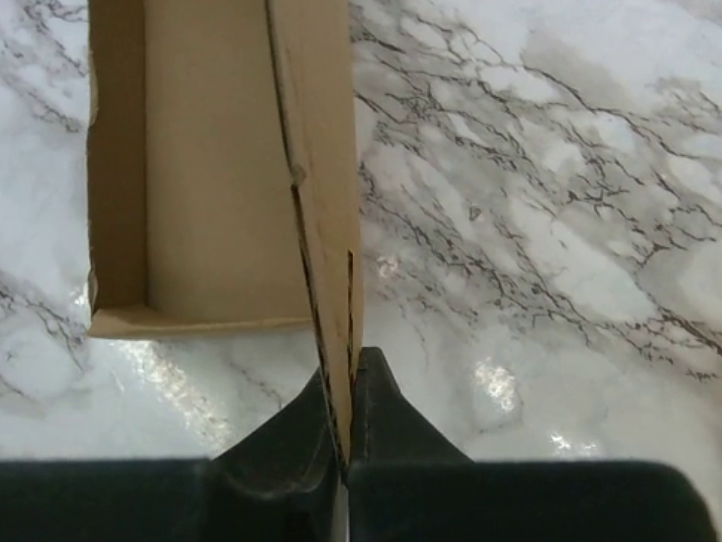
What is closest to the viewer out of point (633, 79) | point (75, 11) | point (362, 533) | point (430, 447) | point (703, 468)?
point (362, 533)

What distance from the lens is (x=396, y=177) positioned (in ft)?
0.840

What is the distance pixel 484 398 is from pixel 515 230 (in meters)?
0.072

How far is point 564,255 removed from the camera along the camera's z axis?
0.246 m

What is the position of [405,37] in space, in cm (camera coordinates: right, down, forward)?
(2.0, -10.6, 26.6)

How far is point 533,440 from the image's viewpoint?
0.769 ft

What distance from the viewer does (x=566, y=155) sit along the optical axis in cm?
25.3

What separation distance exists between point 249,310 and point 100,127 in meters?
0.091

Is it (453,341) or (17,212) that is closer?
(453,341)

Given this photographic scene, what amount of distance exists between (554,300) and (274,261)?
11.9 centimetres

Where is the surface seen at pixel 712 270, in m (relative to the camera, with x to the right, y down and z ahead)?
(0.149, 0.000, 0.241)

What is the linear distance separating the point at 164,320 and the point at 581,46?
0.216 metres

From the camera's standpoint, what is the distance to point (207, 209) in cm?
25.3

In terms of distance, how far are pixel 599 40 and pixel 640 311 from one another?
0.404 feet

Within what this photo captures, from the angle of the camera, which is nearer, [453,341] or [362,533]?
[362,533]

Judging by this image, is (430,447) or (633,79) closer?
(430,447)

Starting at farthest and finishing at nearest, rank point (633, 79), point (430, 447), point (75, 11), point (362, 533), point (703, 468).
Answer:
1. point (75, 11)
2. point (633, 79)
3. point (703, 468)
4. point (430, 447)
5. point (362, 533)

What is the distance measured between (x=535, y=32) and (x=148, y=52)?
17.4cm

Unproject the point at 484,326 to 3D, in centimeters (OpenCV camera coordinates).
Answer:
(5.2, 2.3, 24.3)

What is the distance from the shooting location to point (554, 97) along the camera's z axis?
257mm

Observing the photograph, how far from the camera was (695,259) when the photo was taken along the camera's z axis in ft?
0.794

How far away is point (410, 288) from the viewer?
248 millimetres

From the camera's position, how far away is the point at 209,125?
0.258m
